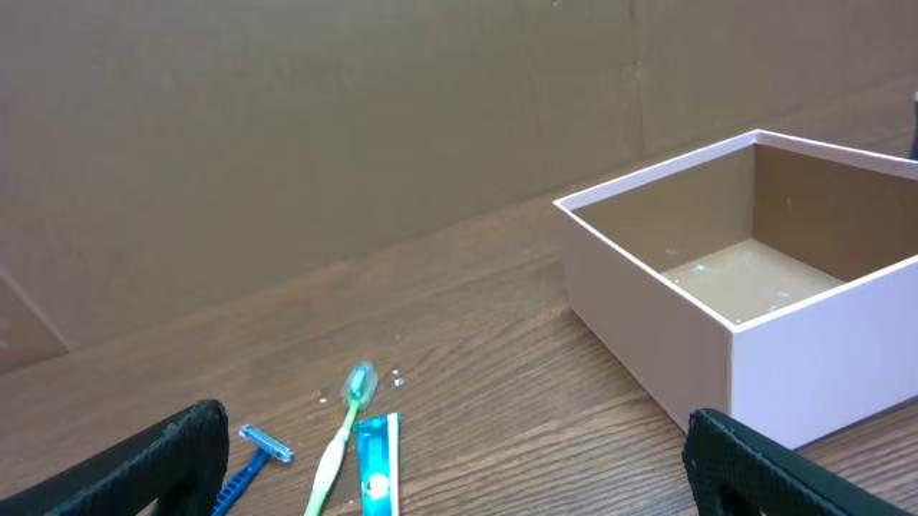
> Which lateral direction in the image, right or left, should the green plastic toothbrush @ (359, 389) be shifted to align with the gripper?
right
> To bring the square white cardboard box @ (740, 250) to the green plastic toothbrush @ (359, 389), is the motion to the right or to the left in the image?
left
